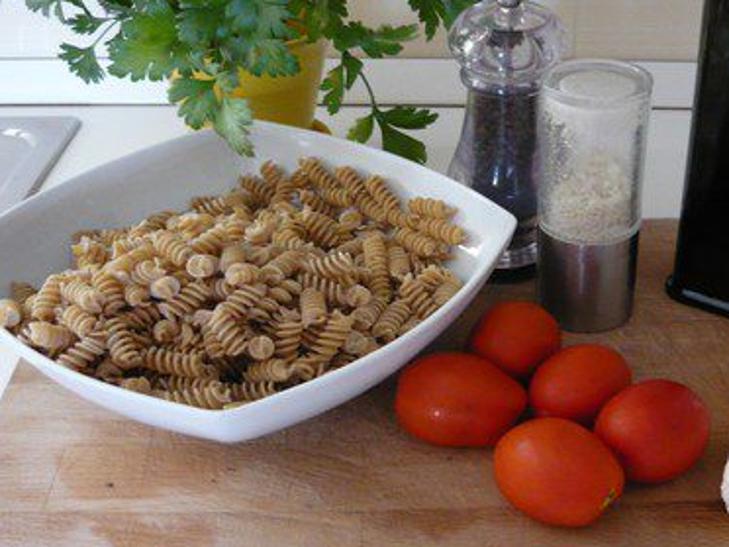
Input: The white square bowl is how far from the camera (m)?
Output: Its depth is about 0.846 m.
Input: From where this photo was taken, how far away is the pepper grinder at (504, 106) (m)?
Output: Roughly 0.816 m from the viewpoint.
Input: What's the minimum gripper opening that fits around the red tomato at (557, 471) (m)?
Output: Just about 0.046 m.
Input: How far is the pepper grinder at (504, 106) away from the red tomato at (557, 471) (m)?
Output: roughly 0.231 m
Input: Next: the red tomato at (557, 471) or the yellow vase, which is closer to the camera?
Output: Looks like the red tomato.
